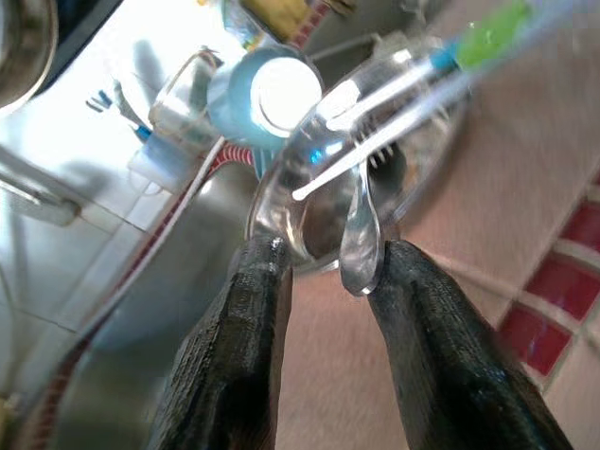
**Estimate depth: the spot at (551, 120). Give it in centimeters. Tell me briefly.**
Somewhere near 14.6 centimetres.

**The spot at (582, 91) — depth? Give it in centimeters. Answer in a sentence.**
That's 14.3 centimetres.

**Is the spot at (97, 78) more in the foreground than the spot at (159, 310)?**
yes

